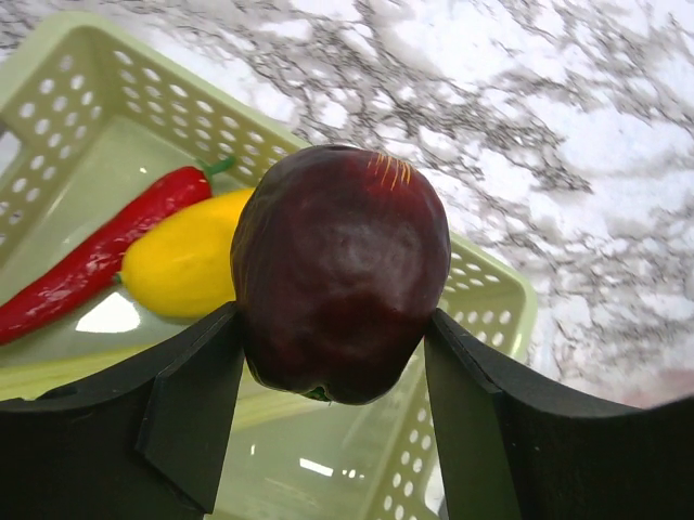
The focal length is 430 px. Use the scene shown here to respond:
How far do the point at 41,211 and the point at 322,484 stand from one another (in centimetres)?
24.3

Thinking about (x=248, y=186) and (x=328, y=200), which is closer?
(x=328, y=200)

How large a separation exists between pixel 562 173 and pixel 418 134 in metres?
0.148

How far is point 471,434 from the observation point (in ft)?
0.290

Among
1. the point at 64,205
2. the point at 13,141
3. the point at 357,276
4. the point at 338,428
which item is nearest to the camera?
the point at 357,276

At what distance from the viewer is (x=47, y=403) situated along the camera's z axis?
0.064 m

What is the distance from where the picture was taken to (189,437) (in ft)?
0.314

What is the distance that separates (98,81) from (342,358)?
217 mm

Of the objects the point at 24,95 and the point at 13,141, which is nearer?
the point at 24,95

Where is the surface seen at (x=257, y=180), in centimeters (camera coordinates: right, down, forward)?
(-6.0, -5.5, 27.4)

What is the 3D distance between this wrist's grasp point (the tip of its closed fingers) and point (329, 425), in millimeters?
165

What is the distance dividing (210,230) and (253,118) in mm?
61

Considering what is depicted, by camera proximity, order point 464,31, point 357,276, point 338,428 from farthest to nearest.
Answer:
point 464,31 > point 338,428 > point 357,276

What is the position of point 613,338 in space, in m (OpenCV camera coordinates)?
(0.238, 0.066, 0.380)

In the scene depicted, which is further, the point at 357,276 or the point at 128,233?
the point at 128,233

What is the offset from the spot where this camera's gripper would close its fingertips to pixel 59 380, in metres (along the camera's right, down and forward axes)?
(-0.111, 0.028, 0.021)

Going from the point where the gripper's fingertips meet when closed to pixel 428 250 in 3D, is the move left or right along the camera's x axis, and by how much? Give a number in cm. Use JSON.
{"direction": "right", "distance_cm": 2.9}

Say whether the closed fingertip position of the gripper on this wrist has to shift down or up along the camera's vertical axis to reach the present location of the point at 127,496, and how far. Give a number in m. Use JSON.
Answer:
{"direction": "down", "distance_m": 0.021}

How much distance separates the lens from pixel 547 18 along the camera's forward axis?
411mm

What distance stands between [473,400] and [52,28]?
9.19 inches

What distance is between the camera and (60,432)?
2.11 inches

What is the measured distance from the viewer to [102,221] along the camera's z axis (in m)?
0.259

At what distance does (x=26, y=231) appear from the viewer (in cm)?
24.1

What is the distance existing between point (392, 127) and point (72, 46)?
0.215m

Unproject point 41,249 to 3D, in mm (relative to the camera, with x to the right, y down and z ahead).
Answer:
(-181, -9, 247)

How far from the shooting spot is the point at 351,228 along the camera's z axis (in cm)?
11.2

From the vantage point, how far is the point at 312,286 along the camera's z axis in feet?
0.364
